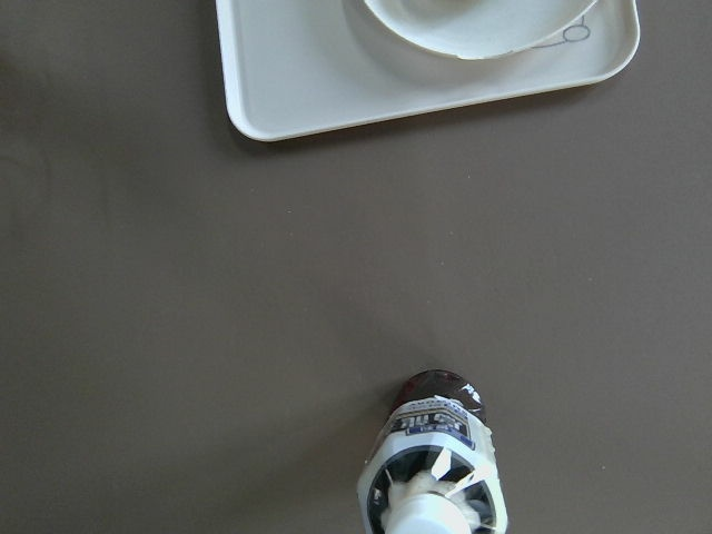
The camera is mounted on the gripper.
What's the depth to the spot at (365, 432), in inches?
It's about 15.5 inches away.
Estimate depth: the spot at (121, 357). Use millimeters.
Approximately 433 millimeters.
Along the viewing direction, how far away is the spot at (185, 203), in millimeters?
About 429 millimeters from the camera.
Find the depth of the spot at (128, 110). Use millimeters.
442 millimeters or so.
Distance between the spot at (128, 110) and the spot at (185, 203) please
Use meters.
About 0.098 meters.
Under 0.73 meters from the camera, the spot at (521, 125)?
Yes.
